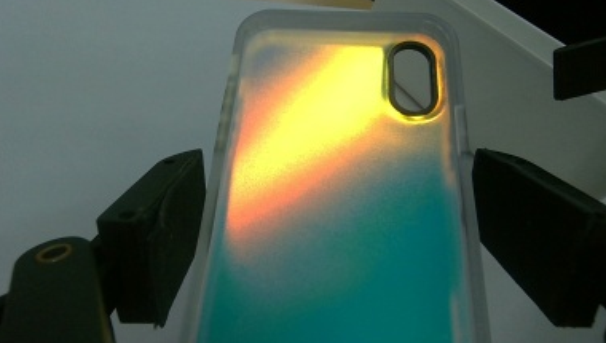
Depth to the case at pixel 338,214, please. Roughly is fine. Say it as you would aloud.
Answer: Eight centimetres
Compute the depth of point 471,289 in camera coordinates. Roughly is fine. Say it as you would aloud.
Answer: Eight centimetres
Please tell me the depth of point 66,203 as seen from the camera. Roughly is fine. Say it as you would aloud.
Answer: Sixteen centimetres
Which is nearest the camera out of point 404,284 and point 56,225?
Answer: Point 404,284
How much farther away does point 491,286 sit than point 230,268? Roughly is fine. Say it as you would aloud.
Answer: Thirteen centimetres
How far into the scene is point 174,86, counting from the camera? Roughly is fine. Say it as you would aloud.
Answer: Twenty-four centimetres
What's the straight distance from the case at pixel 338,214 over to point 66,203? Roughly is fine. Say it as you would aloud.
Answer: Fourteen centimetres
